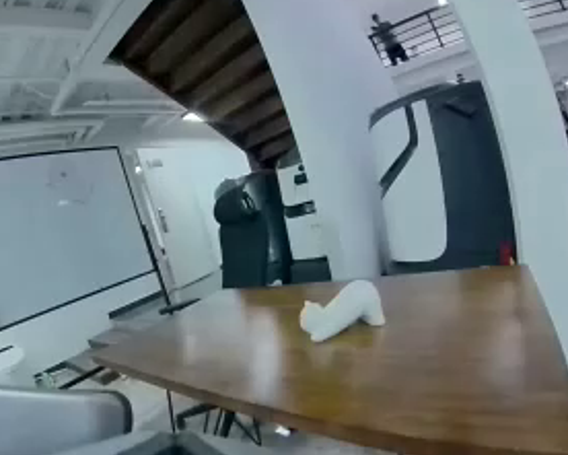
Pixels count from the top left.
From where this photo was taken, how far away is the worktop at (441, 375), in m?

0.39 m

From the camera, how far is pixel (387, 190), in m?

1.80 m

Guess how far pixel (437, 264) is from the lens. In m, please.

1.63 m

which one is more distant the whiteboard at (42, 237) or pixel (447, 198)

pixel (447, 198)

